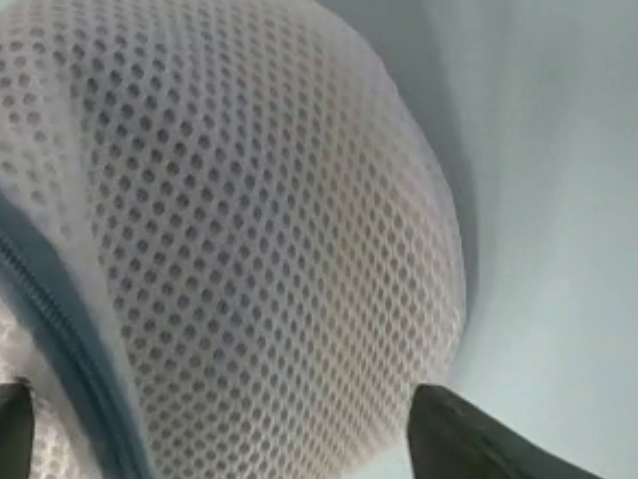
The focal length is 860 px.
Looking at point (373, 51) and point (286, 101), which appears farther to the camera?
point (373, 51)

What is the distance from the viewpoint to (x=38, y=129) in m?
0.15

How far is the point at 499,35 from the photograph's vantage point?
21.0 centimetres

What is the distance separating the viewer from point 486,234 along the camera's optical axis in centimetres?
22.9

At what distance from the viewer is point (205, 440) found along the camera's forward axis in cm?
16.4

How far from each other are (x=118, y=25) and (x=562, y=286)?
0.12 metres

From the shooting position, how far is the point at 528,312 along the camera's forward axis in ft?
0.75

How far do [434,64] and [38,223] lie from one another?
0.12m

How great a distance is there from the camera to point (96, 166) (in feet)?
0.50

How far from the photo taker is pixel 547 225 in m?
0.22

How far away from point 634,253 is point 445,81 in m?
0.06

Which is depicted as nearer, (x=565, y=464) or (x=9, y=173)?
(x=565, y=464)

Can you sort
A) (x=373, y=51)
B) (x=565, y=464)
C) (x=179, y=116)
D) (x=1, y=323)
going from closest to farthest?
(x=565, y=464), (x=1, y=323), (x=179, y=116), (x=373, y=51)

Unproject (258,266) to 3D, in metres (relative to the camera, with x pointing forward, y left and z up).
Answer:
(0.169, 0.012, -0.006)

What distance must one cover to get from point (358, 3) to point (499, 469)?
159 mm

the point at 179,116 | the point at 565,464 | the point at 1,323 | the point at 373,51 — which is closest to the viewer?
the point at 565,464

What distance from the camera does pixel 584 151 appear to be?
20.5cm

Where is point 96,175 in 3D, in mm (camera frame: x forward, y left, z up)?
(152, 40, 12)

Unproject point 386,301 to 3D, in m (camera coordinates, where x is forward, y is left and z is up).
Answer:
(0.196, -0.015, -0.014)

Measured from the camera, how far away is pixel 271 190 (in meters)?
0.17

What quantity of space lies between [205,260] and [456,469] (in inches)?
2.59

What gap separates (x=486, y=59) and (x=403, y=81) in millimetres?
25

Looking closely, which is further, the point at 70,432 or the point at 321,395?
the point at 321,395
